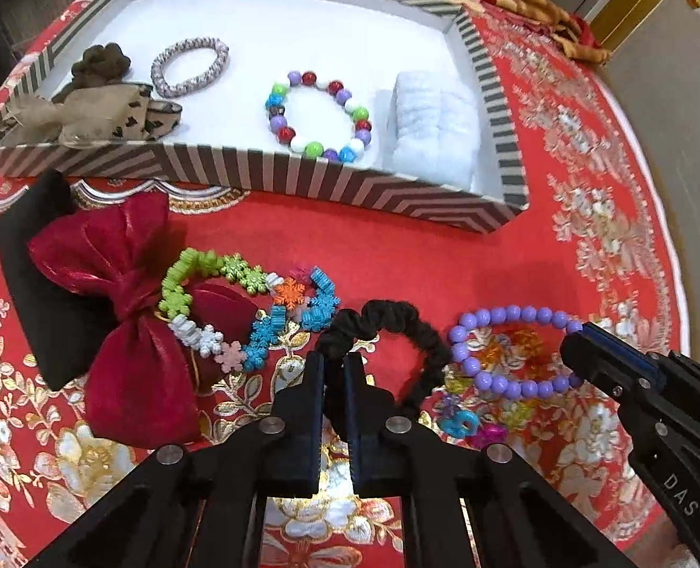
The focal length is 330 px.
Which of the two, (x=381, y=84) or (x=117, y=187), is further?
(x=381, y=84)

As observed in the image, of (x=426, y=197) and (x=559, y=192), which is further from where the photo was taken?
(x=559, y=192)

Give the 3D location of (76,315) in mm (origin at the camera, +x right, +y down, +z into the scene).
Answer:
(-108, 13, 96)

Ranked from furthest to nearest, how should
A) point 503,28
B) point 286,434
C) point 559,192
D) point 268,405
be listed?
point 503,28
point 559,192
point 268,405
point 286,434

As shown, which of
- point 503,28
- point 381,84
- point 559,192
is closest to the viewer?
point 381,84

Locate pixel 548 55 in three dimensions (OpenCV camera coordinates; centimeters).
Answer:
(28.2, -31.5, 30.9)

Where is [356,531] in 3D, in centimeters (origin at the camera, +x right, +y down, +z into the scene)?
(0.5, 12.0, 12.6)

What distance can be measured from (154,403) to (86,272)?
0.06 metres

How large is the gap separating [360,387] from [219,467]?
50 millimetres

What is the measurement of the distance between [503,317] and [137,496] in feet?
0.58

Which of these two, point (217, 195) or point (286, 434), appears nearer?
point (286, 434)

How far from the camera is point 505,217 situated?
6.16 inches

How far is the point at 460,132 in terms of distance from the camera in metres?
0.15

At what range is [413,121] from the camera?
0.15m

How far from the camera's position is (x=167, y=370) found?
0.348ft

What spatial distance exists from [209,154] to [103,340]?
0.289 feet

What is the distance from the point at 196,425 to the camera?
11.2 cm

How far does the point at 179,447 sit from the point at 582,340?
163mm

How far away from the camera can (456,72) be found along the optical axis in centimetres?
22.1

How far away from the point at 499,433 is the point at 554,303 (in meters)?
0.09

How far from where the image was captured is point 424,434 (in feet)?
0.25

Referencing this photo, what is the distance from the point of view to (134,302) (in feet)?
0.34

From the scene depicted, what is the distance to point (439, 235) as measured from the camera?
6.93 inches
